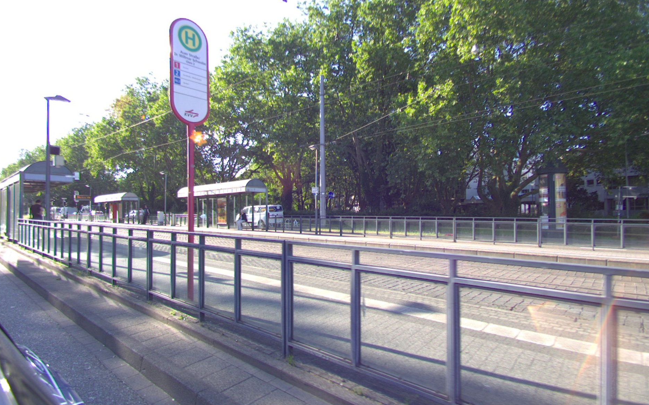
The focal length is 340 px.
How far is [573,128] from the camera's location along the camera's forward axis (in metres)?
20.4

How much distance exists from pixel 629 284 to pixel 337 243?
8.80 meters

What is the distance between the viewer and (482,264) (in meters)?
9.75

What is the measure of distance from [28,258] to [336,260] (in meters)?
8.89

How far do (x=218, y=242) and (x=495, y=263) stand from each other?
40.8ft

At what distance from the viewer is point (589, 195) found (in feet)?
179

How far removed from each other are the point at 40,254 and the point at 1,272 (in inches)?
39.9

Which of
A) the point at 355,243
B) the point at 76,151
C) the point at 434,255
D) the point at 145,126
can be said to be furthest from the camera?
the point at 76,151

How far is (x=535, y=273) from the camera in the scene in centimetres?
831

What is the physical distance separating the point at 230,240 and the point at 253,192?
136 inches

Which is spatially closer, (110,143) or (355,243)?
(355,243)

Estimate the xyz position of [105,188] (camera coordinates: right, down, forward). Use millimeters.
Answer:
(-46523, -2800, 72737)

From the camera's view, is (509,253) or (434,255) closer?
(509,253)

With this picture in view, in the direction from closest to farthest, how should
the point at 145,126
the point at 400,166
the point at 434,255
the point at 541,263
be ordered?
the point at 541,263 → the point at 434,255 → the point at 400,166 → the point at 145,126

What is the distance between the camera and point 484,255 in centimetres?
1014

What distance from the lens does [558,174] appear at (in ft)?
70.7

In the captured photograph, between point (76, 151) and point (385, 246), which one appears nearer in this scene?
point (385, 246)

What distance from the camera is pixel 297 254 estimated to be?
12230 millimetres

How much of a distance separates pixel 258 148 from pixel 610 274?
35521 millimetres

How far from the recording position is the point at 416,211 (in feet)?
111

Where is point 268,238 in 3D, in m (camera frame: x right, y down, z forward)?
(-2.70, 1.69, 16.59)

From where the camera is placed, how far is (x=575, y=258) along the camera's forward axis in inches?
343

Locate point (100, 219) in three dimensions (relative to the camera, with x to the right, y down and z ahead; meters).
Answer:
(-27.46, 2.05, 41.92)
